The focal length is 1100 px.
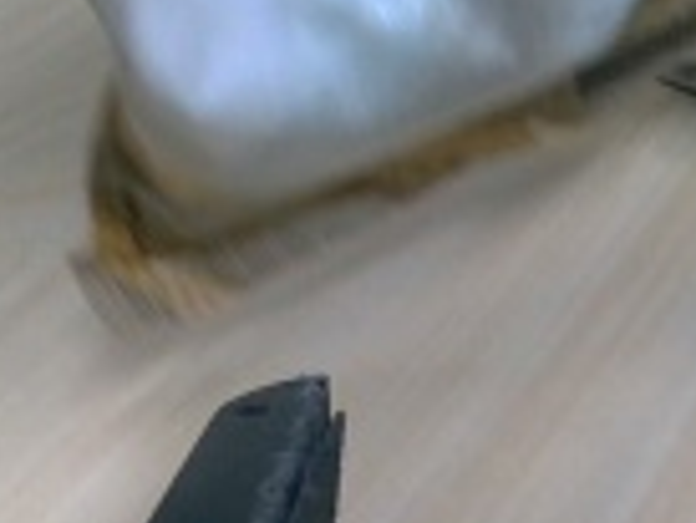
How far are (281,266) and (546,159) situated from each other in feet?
0.218

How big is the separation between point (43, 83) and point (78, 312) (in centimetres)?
7.2

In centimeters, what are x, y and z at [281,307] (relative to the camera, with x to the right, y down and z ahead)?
(-1.2, 0.9, 21.4)

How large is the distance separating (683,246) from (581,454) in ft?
0.198

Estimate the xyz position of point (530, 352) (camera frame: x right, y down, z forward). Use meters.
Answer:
(0.035, 0.017, 0.206)

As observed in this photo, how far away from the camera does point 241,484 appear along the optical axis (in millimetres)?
84

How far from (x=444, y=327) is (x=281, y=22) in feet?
0.227

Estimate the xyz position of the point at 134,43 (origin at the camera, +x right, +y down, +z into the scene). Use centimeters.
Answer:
(-2.9, -3.0, 16.3)

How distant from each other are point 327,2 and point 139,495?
0.276 feet

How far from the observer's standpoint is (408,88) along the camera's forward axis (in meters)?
0.178

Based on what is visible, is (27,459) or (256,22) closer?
(256,22)

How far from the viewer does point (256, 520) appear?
0.257 ft

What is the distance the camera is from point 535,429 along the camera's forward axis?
19.2 centimetres

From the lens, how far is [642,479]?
18.4 cm

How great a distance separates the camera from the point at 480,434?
7.55 inches

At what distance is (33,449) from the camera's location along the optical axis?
190 mm

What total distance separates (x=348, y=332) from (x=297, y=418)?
11.3cm

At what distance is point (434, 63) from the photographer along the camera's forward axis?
177 mm

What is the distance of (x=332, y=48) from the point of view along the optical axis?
0.561 ft
